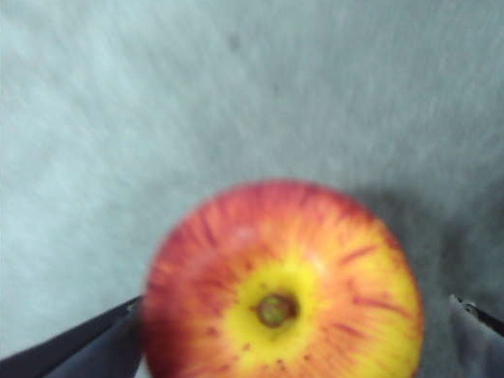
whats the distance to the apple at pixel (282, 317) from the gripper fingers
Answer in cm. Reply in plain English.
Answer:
Measured from the fingertips, the apple at pixel (282, 317) is 4.1cm away.
